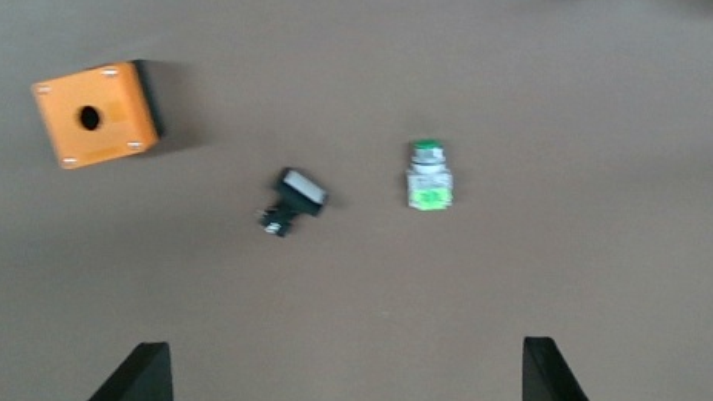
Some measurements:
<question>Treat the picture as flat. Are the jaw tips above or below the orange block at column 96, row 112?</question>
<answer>Below.</answer>
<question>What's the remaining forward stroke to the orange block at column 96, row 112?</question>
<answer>34.5 centimeters.</answer>
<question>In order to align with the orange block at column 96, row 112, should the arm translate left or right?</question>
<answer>Left.</answer>
